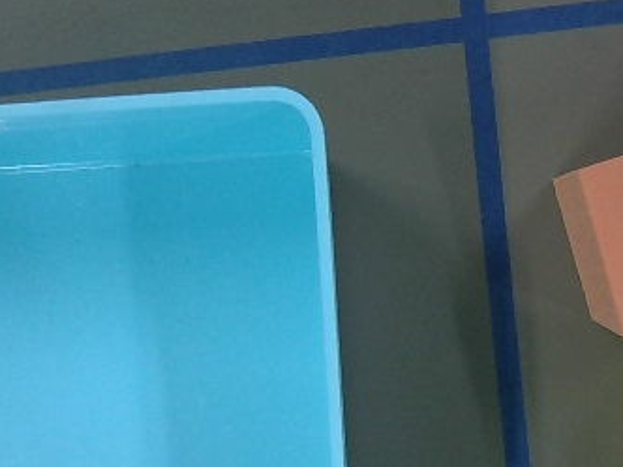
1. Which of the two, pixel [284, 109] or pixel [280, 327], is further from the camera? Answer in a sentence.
It's pixel [280, 327].
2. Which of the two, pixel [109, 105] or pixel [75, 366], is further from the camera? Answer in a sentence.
It's pixel [75, 366].
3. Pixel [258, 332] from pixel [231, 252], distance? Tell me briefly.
Around 3.6 cm, point to point.
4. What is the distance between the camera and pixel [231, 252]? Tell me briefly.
36.8 cm from the camera.
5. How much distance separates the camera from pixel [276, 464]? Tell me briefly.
Somewhere near 36.7 cm.
